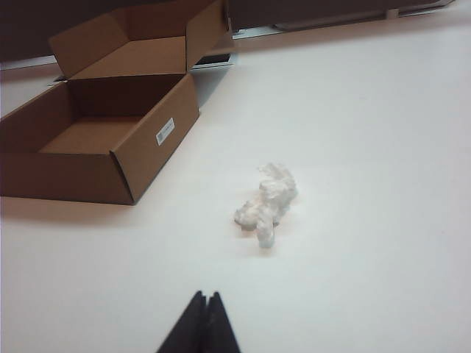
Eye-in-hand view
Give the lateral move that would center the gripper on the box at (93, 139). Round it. Left by 19 centimeters.
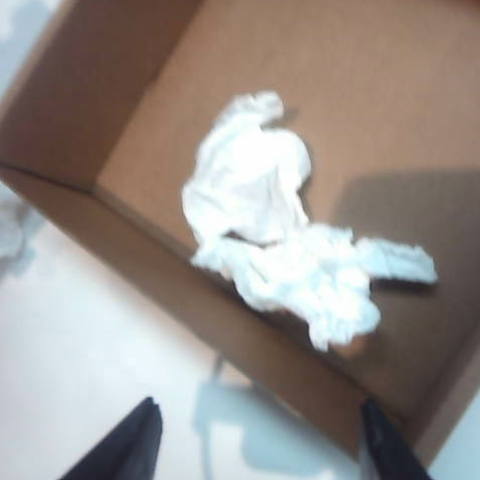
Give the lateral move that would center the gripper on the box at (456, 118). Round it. Right by 7 centimeters.
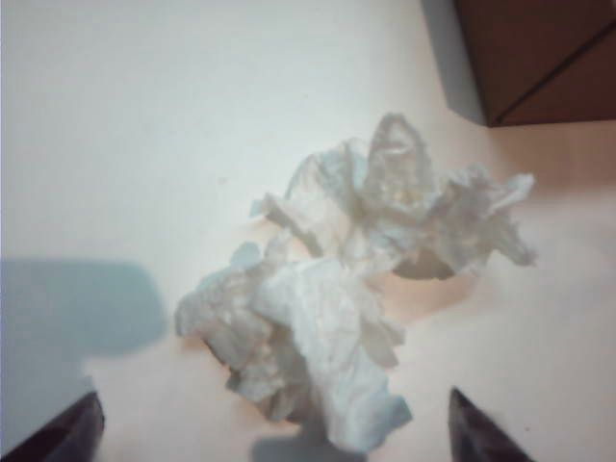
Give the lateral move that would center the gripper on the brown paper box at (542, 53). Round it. Right by 8 centimeters.
